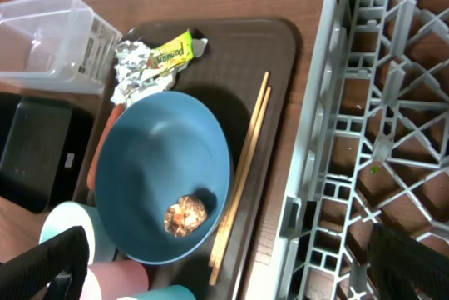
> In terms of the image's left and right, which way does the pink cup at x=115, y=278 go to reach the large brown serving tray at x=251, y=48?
Right.
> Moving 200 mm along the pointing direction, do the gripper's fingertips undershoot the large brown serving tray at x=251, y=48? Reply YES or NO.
YES.
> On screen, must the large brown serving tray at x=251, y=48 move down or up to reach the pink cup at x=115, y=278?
Down.
